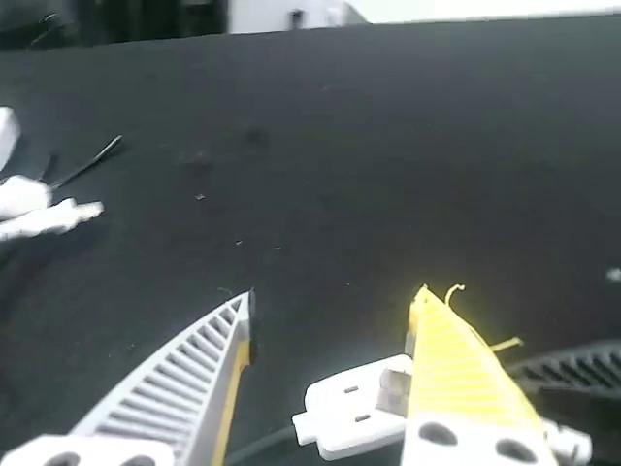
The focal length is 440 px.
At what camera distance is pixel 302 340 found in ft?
0.728

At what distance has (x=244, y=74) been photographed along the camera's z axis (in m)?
0.391

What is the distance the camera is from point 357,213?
0.286 meters

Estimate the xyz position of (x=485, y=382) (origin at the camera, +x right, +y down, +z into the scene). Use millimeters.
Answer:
(37, 31, 87)

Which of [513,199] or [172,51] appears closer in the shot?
[513,199]

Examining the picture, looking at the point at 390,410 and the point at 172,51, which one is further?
the point at 172,51

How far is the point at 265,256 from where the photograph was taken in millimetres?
256

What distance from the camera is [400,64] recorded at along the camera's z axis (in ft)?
1.387

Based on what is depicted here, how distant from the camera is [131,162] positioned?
303mm

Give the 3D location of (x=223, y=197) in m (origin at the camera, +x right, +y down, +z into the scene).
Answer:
(-0.049, -0.019, 0.287)

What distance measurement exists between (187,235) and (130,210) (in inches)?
1.66

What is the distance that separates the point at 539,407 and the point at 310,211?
0.527 feet

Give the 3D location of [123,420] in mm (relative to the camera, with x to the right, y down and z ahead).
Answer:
(-30, 33, 76)

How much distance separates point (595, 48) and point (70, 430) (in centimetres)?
57.9

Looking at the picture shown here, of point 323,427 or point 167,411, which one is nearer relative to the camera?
point 167,411

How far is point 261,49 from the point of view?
42.3 cm

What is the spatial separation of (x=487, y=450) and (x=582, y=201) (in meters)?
0.296

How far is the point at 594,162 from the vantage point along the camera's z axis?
0.340 m

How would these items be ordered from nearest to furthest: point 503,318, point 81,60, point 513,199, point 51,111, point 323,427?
point 323,427 → point 503,318 → point 513,199 → point 51,111 → point 81,60

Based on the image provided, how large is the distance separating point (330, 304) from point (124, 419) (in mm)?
168

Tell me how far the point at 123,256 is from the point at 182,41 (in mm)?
263

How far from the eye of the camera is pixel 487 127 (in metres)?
0.362

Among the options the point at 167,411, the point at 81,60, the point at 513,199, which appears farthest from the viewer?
the point at 81,60
